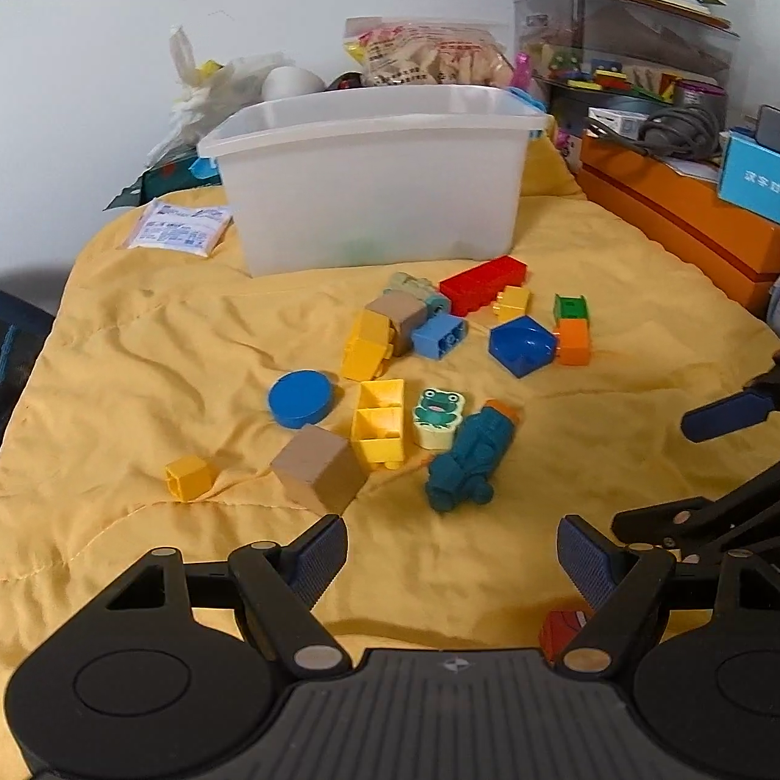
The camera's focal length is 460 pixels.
Horizontally in the camera view, the space between the white sachet seen at (178, 228) and the teal toy car lies on which side of the teal toy car, left or right?
Answer:
left
Suppose someone rolled the white sachet seen at (178, 228) directly at the red long brick seen at (483, 283). Would it head toward the right or left of the photo?
Answer:
right
A mislabeled point sits on the tan cube seen at (318, 469) although it was supposed to mark the teal toy car. Is the mistake an offset to the left or right?
Answer:
left
Dragging both straight at the camera, does the tan cube seen at (318, 469) reach it after the red long brick seen at (483, 283)?
Answer:
no
Would it be incorrect to say the blue disc sits farther from the lens than the white sachet seen at (178, 228)?
Answer:
yes
